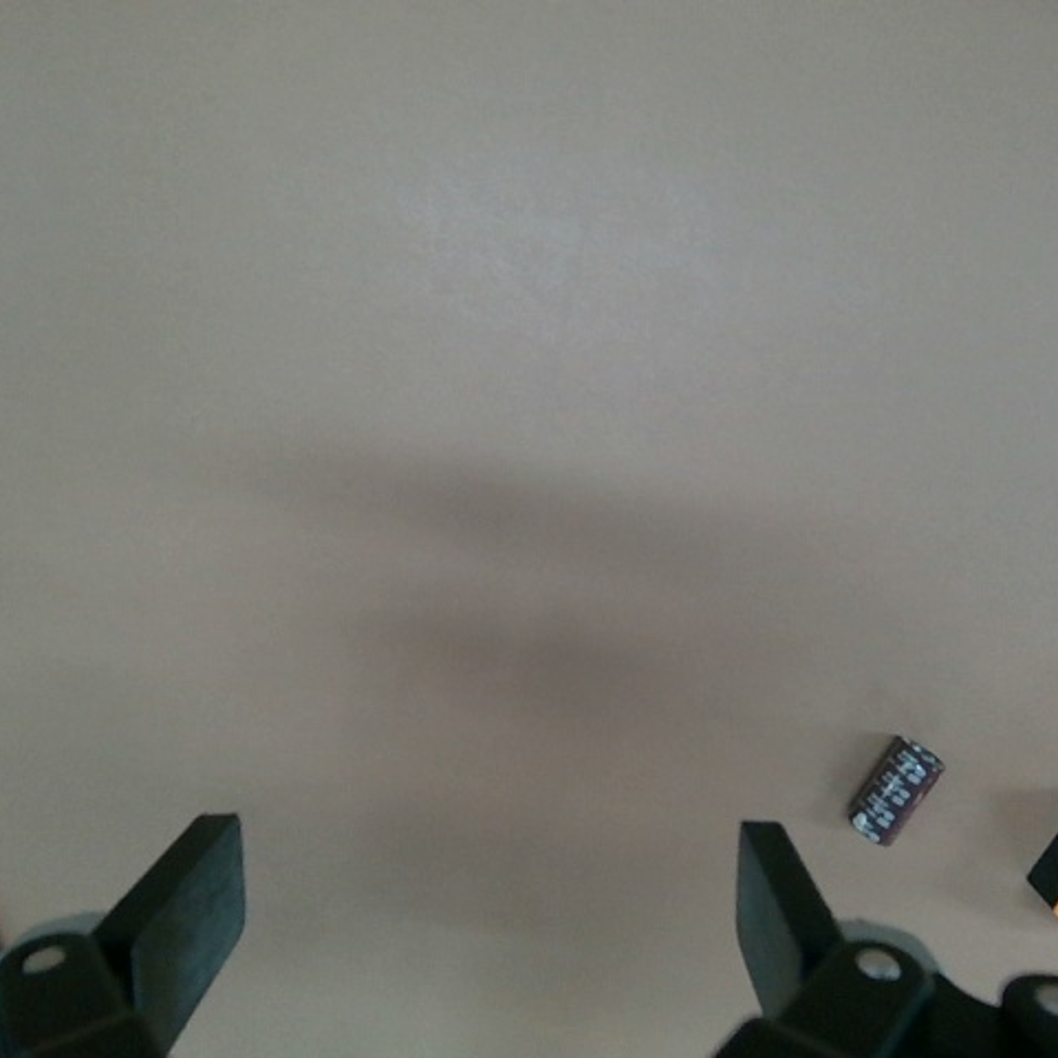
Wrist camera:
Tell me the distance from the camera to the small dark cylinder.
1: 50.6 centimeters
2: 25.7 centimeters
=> 1
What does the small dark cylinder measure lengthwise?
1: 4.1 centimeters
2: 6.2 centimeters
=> 2
